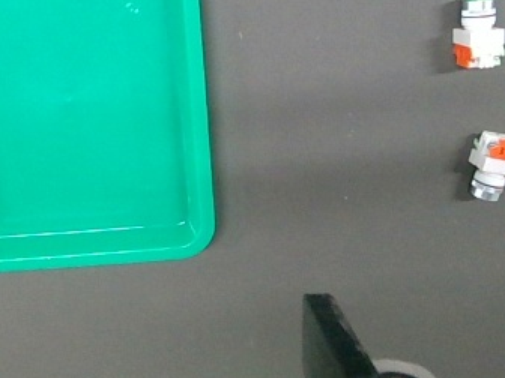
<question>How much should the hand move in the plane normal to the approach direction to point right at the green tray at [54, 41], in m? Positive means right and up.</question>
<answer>(-0.100, 0.097)</answer>
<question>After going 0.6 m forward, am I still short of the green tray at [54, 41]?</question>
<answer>no</answer>
